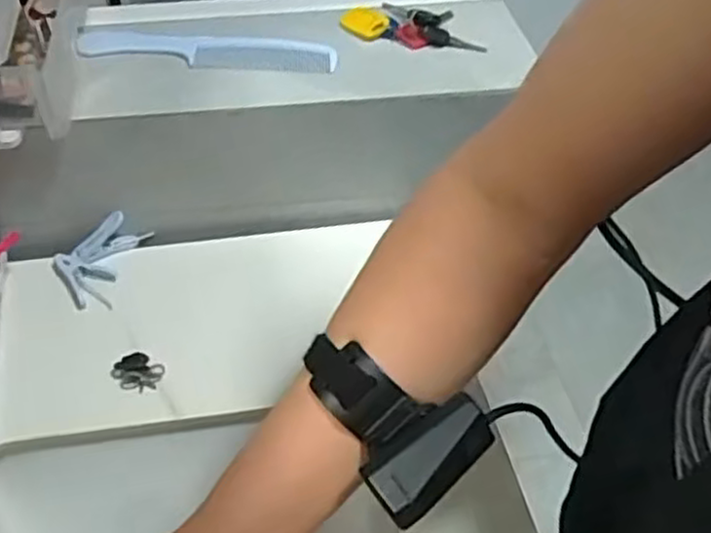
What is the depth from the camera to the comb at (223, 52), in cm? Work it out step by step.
Opposite edges: (75, 45), (337, 59)
Real size across the view ≈ 22.9 cm
Size in pixels = √((337 - 75)² + (59 - 45)²) = 262 px
Focal length ≈ 730 px
Distance = focal length · real size / size in pixels = 730 · 22.9 / 262 = 63.8 cm
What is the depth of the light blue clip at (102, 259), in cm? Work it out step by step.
Opposite edges: (123, 212), (71, 300)
Real size across the view ≈ 9.1 cm
Size in pixels = √((123 - 71)² + (300 - 212)²) = 102 px
Distance = focal length · real size / size in pixels = 730 · 9.1 / 102 = 65.1 cm
